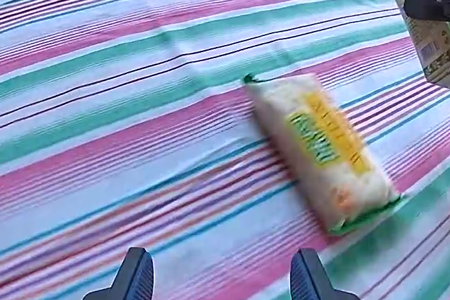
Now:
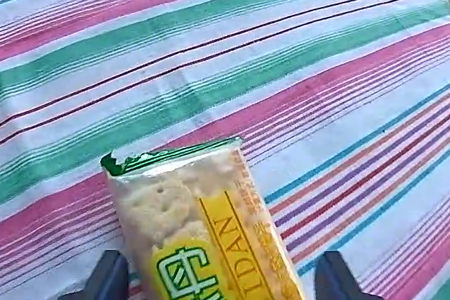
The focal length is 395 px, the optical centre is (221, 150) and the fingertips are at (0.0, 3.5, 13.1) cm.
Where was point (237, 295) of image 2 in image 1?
[333, 138]
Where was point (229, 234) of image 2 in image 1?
[327, 108]
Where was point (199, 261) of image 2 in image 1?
[313, 119]
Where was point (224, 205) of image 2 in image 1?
[316, 99]
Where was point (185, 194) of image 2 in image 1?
[295, 93]
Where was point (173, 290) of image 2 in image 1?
[300, 134]
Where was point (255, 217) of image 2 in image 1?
[334, 107]
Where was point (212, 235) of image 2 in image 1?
[313, 112]
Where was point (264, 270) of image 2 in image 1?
[343, 129]
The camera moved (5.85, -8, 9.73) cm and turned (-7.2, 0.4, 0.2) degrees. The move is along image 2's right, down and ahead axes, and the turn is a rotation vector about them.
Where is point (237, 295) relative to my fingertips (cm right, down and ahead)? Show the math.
In image 1: (333, 138)
Lens distortion: small
With the camera's turn undone = (333, 138) rotated by (7.2, -0.4, -0.2) degrees = (331, 88)
Shift in y = 88 - 295 = -207 px
Pixels from centre = 88 - 150 = -62 px
Depth = (focal length * move down - pixels from centre * move ahead) / shift = (395 * (-8) - (-62) * 9.73) / (-207) = (-3160 - (-603.26)) / (-207) = -2556.74 / (-207) = 12.4 cm
Right of the camera = (x - centre x) * depth / focal length = (237 - 221) * 12.4 / 395 = 0.5 cm
Down from the camera = (y - centre y) * depth / focal length = (295 - 150) * 12.4 / 395 = 4.6 cm
From the fingertips = (right, down, depth) - fingertips = (0.5, 4.6, 12.4) - (0.0, 3.5, 13.1) = (0.5, 1.1, -0.7) cm
Between the fingers? maybe
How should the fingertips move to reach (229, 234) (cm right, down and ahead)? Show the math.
In image 1: (327, 108)
Lens distortion: small
With the camera's turn undone = (327, 108) rotated by (7.2, -0.4, -0.2) degrees = (326, 57)
Shift in y = 57 - 234 = -177 px
Pixels from centre = 57 - 150 = -93 px
Depth = (focal length * move down - pixels from centre * move ahead) / shift = (395 * (-8) - (-93) * 9.73) / (-177) = (-3160 - (-904.89)) / (-177) = -2255.11 / (-177) = 12.7 cm
Right of the camera = (x - centre x) * depth / focal length = (229 - 221) * 12.7 / 395 = 0.3 cm
Down from the camera = (y - centre y) * depth / focal length = (234 - 150) * 12.7 / 395 = 2.7 cm
From the fingertips = (right, down, depth) - fingertips = (0.3, 2.7, 12.7) - (0.0, 3.5, 13.1) = (0.3, -0.8, -0.4) cm
Between the fingers? yes
